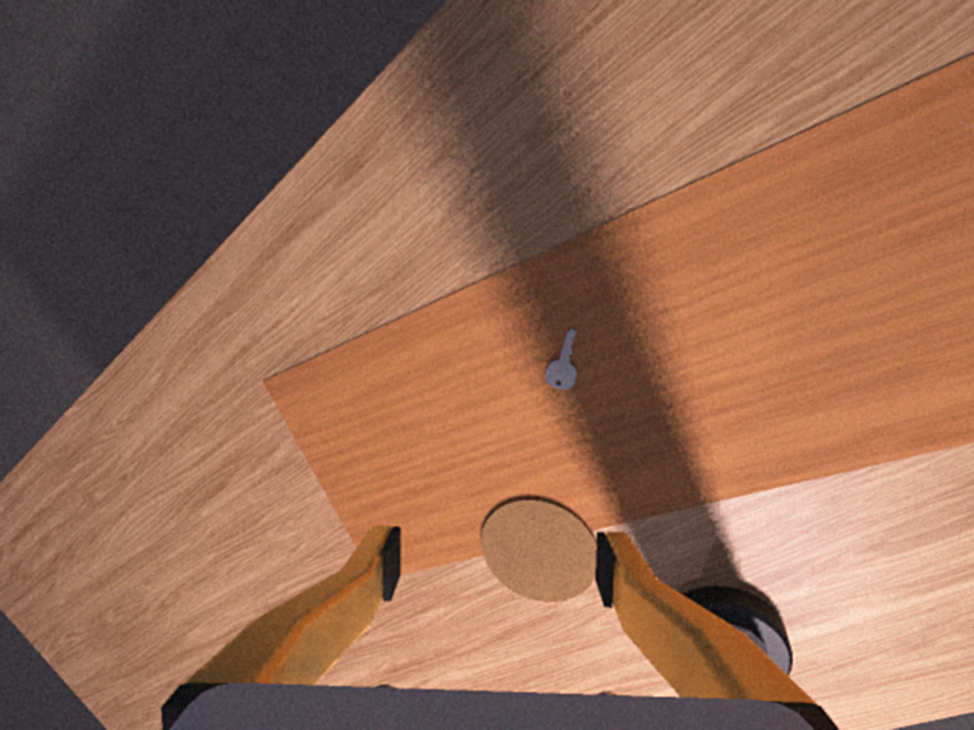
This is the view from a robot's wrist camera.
Along the approach axis only, how far from the fingertips to the key? In centimeters, please. Digits only.
=> 23.0
Along the approach axis only, how far from the fingertips to pixel (x=232, y=423)? In centimeters, please. Digits only.
=> 33.0
Along the approach axis only, how far from the fingertips to the coaster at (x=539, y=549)? In centimeters, please. Digits only.
=> 26.6
